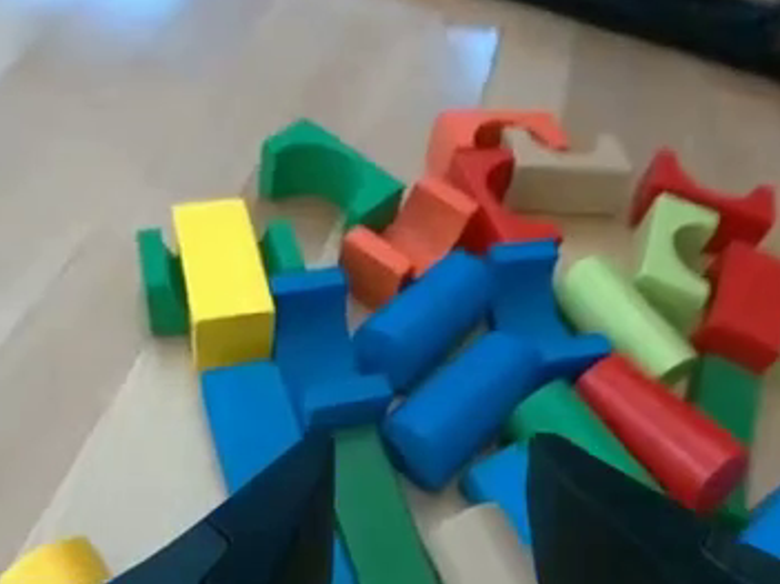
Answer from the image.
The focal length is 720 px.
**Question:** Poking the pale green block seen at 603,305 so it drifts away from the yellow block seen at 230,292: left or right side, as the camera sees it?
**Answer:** Left

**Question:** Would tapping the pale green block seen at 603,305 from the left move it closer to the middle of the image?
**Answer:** No

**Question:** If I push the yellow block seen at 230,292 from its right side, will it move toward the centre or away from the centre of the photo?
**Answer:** Away from the centre

